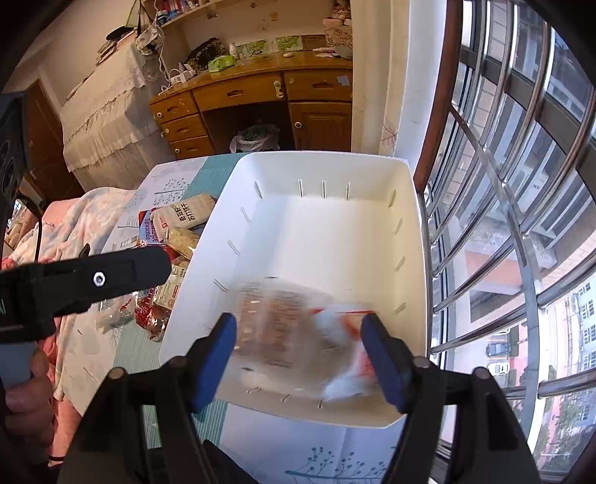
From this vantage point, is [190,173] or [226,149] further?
[226,149]

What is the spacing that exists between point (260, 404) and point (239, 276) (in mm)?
182

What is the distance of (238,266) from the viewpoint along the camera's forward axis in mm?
319

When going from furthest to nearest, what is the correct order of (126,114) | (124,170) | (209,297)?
(124,170) → (126,114) → (209,297)

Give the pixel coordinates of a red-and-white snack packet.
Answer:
(348,357)

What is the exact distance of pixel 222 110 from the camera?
3.606ft

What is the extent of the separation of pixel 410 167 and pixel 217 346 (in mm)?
508

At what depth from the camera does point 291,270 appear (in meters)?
0.308

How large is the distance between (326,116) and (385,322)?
0.946 metres

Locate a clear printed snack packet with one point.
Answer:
(276, 317)

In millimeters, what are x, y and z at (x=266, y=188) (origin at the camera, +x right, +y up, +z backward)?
(-54, 113, -370)

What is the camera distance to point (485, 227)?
3.152 feet

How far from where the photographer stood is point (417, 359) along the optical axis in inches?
2.91

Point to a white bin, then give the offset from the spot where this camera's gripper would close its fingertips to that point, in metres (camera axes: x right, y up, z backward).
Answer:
(419, 238), offset (0.123, 0.054, -0.082)

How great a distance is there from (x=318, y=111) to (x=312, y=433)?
1.081 m

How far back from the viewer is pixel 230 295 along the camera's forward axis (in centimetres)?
29.8

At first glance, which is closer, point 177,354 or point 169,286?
point 177,354

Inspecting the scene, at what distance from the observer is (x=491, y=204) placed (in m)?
0.321

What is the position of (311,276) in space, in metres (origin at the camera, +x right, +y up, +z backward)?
(0.017, -0.028, -0.300)

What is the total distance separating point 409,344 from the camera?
0.195 metres
